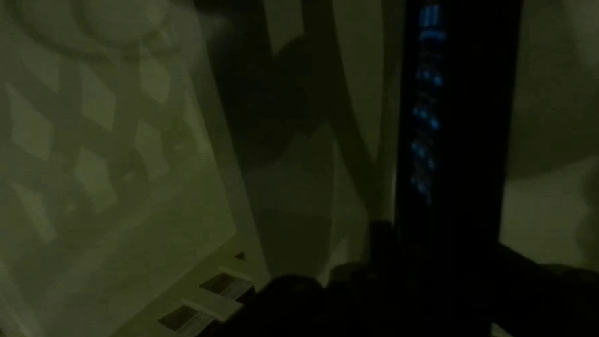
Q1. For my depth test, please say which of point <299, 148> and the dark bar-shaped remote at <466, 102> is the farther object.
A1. It would be point <299, 148>.

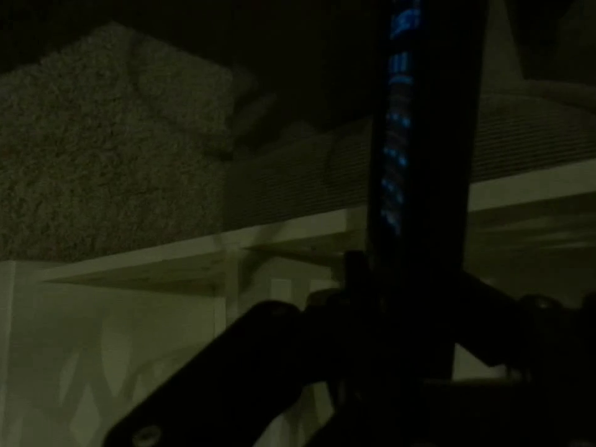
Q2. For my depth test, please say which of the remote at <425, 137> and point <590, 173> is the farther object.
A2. It would be point <590, 173>.

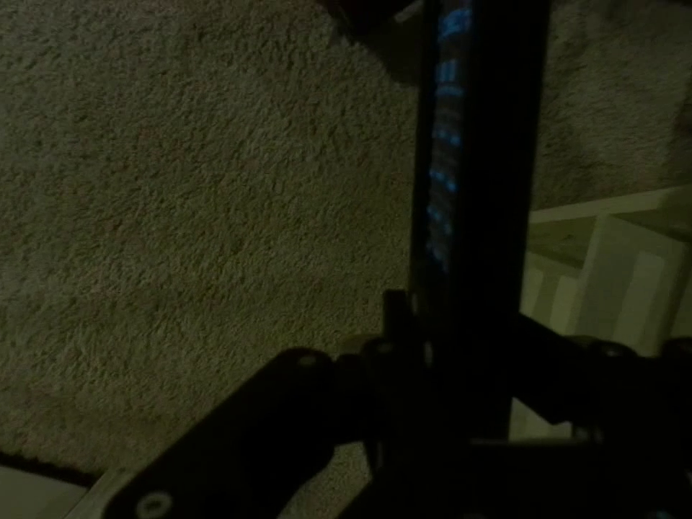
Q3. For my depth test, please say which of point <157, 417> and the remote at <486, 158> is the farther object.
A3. It would be point <157, 417>.

